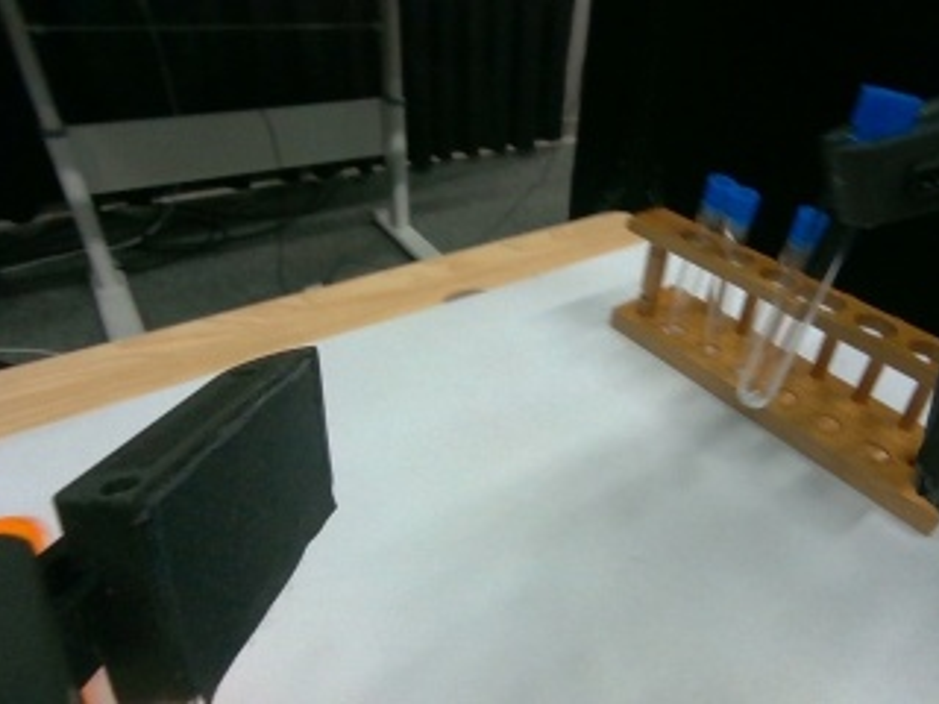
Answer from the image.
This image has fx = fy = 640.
1. How much jaw opening does the blue plastic cap near (890,110) require? Roughly is fine.
18 mm
2. In this picture, how far from the camera is the wooden rack near (858,435)? Roughly is fine.
368 mm
3. Camera distance of the blue plastic cap near (890,110)? Roughly is fine.
178 mm
4. If I drew a straight line from the wooden rack near (858,435) to the blue plastic cap near (890,110), how long would it be? Roughly is fine.
236 mm
